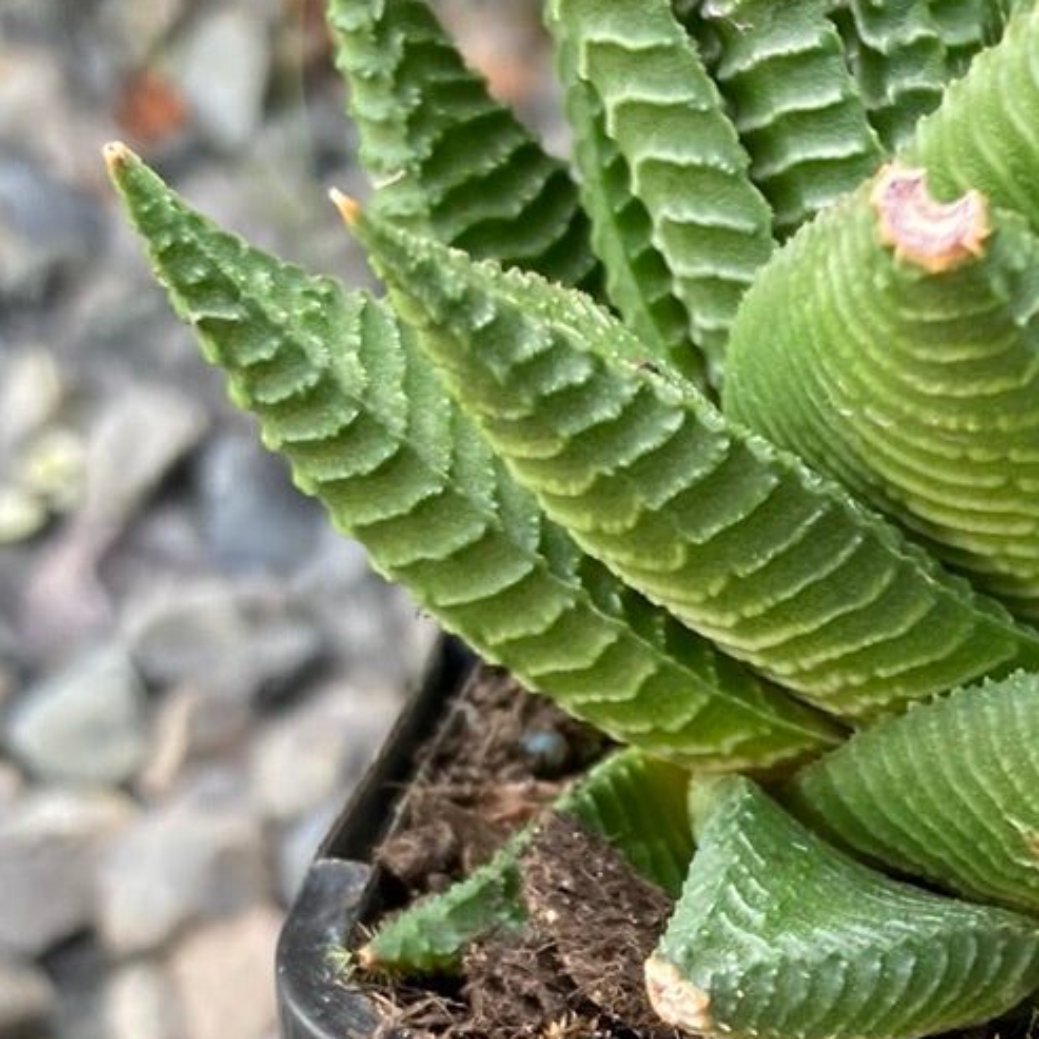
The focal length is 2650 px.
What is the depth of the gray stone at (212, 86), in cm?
40.0
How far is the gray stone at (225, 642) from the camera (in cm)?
30.7
